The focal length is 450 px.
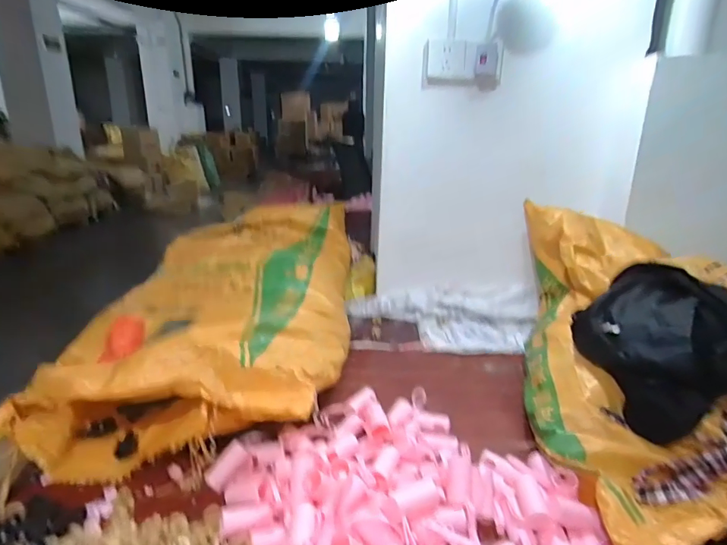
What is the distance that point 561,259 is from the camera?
0.984 m

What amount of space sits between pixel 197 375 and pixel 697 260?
909mm

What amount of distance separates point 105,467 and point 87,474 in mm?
22

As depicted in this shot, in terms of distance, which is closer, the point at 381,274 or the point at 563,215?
the point at 563,215

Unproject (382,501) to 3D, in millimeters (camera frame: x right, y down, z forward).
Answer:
(24, 278, 547)

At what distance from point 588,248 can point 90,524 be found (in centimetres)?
96.7

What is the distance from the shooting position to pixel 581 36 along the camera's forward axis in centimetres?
97.8

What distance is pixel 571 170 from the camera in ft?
3.608

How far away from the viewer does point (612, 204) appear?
3.490ft

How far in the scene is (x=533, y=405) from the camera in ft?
2.384

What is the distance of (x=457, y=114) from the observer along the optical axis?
3.648 feet

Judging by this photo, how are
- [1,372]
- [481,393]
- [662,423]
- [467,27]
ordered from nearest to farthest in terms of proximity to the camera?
[662,423], [481,393], [467,27], [1,372]

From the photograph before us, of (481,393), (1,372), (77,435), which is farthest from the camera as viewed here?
(1,372)

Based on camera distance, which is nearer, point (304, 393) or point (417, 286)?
point (304, 393)

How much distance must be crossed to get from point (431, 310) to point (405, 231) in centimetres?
22.0

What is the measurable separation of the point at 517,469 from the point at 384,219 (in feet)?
2.362

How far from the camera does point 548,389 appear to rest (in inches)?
28.88

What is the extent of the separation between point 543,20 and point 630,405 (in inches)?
31.82

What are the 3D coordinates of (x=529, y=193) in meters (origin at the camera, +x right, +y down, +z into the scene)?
(0.417, -0.199, 1.133)

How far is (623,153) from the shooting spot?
3.336 ft

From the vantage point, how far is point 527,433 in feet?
2.475

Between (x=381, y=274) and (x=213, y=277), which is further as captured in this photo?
(x=381, y=274)

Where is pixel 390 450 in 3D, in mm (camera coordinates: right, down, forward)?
(38, 250, 634)
